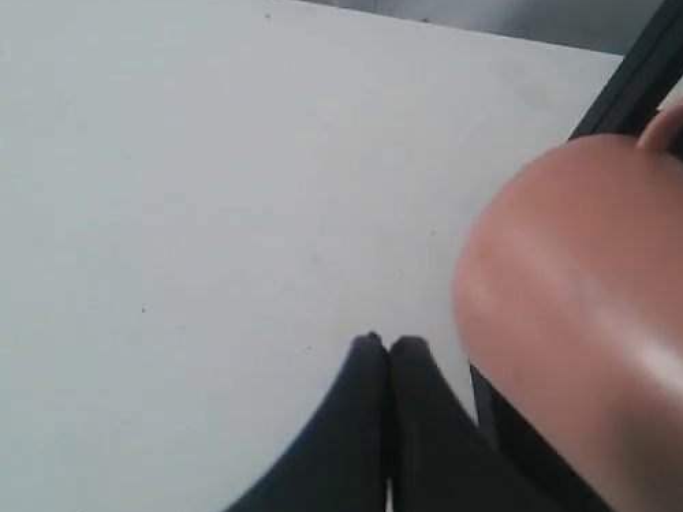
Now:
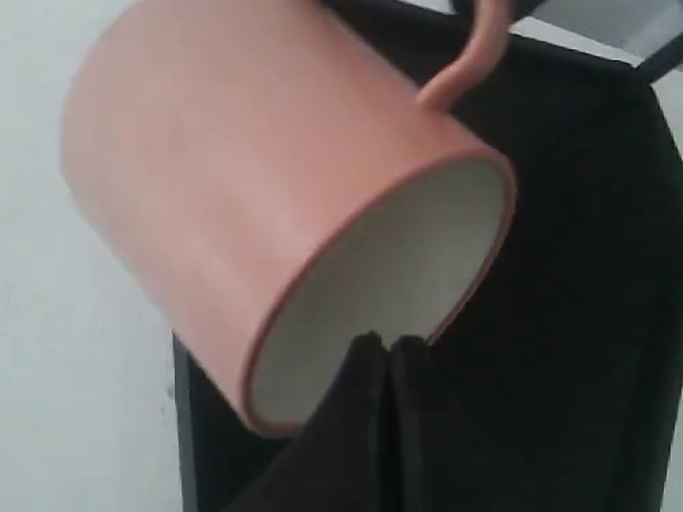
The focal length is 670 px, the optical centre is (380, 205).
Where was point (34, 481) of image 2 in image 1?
out of view
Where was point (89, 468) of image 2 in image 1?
out of view
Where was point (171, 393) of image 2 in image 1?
hidden
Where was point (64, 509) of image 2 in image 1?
out of view
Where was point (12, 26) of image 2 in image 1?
[321, 167]
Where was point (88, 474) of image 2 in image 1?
out of view
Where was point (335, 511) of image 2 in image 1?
on the gripper
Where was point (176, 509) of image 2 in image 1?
out of view
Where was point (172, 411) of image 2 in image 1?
out of view
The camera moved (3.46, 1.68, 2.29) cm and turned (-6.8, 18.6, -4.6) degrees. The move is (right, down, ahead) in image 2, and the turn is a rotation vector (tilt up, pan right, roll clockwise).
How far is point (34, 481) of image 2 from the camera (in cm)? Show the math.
Match in image 1: out of view, so can't triangulate
Depth ≈ 30.8 cm
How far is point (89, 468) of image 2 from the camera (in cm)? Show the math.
Match in image 1: out of view, so can't triangulate
Depth ≈ 32.1 cm
